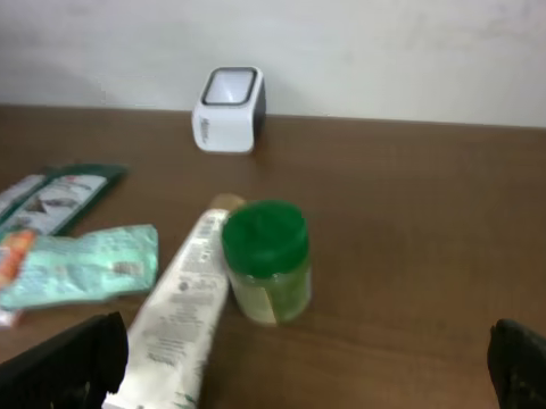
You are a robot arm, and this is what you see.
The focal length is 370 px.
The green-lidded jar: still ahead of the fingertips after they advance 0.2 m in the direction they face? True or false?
false
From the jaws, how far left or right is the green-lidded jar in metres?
left: 0.026 m
